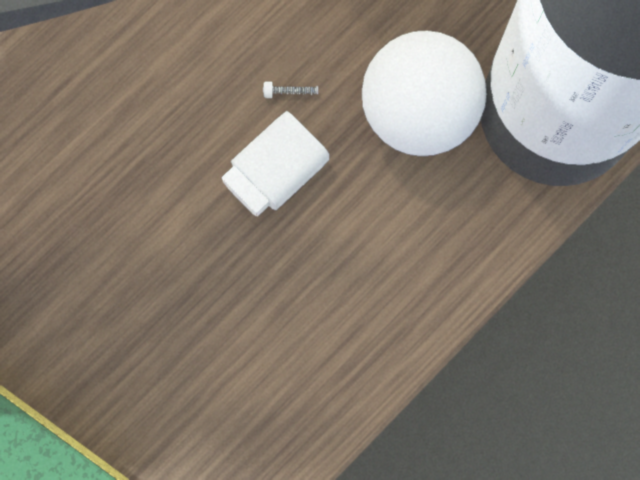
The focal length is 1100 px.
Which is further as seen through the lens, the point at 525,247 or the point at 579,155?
the point at 525,247

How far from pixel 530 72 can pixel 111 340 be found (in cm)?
22.9

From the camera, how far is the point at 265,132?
0.514 meters

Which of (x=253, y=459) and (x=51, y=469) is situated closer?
(x=51, y=469)

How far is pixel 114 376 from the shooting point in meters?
0.509

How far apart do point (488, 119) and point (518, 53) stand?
0.085m

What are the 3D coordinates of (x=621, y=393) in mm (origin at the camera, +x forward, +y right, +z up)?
(1133, 312, -159)

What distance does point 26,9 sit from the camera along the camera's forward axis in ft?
1.047

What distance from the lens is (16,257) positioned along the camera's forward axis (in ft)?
1.709

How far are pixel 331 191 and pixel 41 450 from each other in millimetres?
178

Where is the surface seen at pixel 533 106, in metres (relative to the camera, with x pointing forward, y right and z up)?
(0.444, 0.087, 0.054)

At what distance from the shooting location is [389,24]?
542 millimetres

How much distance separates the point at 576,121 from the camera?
43.2 centimetres

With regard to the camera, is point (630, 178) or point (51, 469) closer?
point (51, 469)

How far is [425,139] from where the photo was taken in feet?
1.600

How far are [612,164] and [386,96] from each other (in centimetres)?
11.3

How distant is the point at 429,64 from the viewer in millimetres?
478

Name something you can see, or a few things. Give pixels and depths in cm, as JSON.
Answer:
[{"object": "ball", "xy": [424, 93], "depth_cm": 47.7}, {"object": "bolt", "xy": [273, 89], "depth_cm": 53.1}]
